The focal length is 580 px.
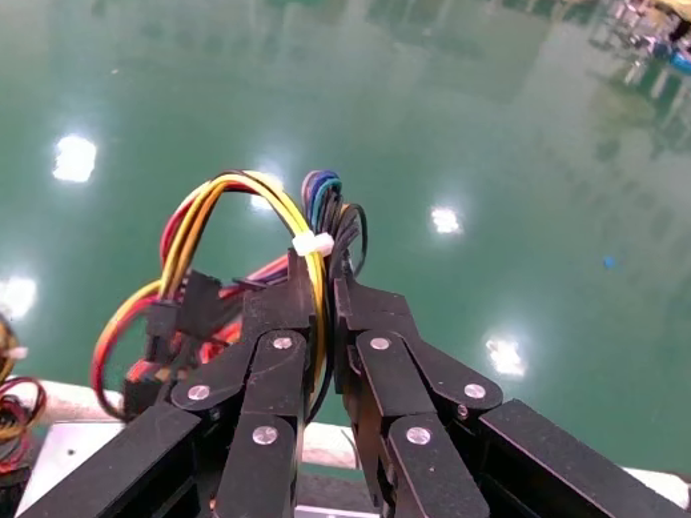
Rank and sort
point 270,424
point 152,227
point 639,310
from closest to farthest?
point 270,424, point 152,227, point 639,310

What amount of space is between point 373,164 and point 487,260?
2.328 feet

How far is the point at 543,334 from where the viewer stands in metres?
2.215

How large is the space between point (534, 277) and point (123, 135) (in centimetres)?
180.0

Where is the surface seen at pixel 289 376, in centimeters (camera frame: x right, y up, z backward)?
(-1.0, -2.1, -10.6)

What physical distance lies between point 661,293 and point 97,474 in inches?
116.14

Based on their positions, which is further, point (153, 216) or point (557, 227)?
point (557, 227)

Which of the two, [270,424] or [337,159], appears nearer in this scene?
[270,424]

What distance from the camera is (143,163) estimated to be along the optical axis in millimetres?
2254

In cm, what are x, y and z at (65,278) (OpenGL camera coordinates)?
(-86.2, -6.1, -170.4)

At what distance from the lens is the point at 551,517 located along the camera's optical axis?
0.295ft

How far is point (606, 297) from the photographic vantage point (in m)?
2.528

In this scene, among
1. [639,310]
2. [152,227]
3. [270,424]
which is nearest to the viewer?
[270,424]

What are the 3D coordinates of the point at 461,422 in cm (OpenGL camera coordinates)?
(2.0, -2.8, -10.3)

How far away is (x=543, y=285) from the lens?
2455mm

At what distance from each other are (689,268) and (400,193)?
1432mm

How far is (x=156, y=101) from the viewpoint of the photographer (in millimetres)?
2622

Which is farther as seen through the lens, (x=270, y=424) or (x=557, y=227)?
(x=557, y=227)

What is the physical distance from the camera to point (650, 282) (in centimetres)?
271.1

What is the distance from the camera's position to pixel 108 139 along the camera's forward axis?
2.291m

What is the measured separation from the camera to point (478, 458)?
102mm

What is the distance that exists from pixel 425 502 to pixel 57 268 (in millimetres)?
1879

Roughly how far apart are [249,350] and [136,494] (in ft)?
0.129
